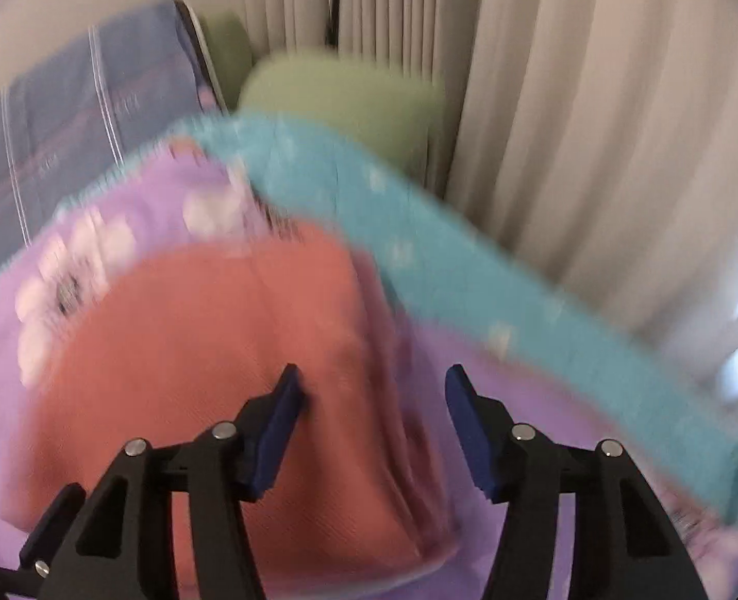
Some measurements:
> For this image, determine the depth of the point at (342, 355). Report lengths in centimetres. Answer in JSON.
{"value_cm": 13.1}
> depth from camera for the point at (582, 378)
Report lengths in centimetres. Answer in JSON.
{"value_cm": 20.4}
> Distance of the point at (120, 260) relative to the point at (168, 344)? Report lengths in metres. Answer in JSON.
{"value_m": 0.238}
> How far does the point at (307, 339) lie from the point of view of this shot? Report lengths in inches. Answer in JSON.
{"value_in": 5.4}
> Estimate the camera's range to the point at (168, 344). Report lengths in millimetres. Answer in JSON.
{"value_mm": 149}
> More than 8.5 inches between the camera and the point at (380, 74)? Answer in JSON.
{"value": true}
